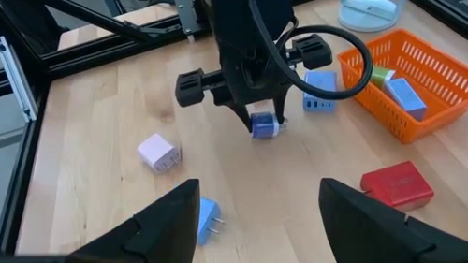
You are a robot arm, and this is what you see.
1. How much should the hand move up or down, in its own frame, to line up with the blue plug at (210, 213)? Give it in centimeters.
down by 14.1 cm
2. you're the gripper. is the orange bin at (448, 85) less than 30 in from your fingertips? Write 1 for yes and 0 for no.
1
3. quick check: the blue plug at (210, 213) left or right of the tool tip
left
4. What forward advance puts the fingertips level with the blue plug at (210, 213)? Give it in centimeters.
19.4 cm
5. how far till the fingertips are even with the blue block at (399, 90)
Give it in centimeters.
27.8 cm
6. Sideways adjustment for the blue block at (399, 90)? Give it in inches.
right by 7.6 in
